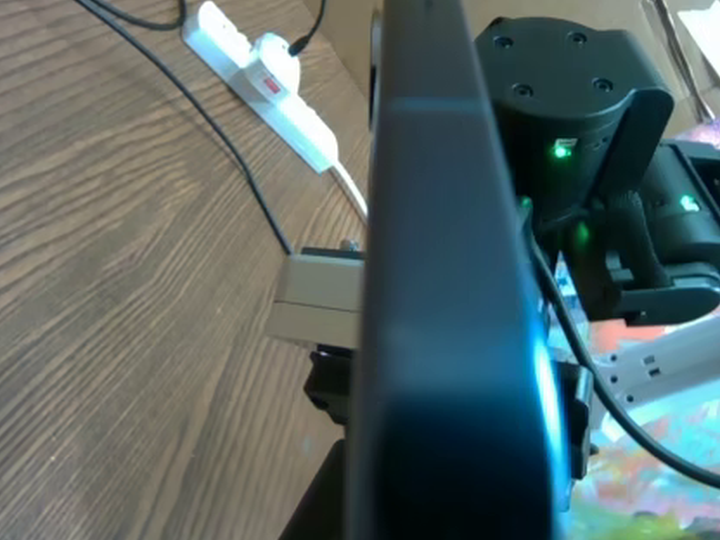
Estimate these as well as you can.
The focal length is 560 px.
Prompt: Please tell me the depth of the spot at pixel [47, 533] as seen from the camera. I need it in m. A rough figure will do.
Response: 0.25 metres.

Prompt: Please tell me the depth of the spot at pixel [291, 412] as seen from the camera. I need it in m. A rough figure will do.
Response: 0.42 metres.

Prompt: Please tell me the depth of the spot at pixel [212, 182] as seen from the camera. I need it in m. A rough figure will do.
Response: 0.46 metres.

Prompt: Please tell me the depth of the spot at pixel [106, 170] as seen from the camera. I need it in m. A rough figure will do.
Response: 0.37 metres.

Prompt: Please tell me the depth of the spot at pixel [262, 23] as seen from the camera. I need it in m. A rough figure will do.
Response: 0.68 metres.

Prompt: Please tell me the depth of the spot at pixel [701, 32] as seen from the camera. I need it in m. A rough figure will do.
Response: 0.77 metres.

